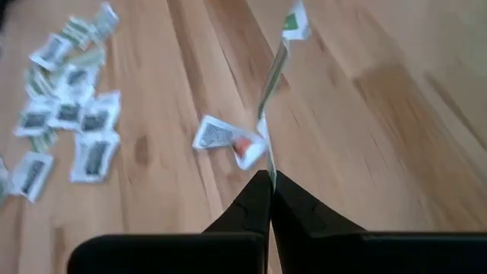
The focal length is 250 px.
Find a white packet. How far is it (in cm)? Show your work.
Position in the image: (33, 170)
Edge pixels: (22, 195), (39, 154)
Size in pixels = √((39 − 22)² + (195 − 154)²) = 44 px
Actual size ≈ 4.7 cm
Distance = focal length × actual size ÷ size in pixels = 250 × 4.7 ÷ 44 = 26.7 cm
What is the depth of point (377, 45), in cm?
19.7
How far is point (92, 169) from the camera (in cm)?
24.9
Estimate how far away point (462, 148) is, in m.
0.154
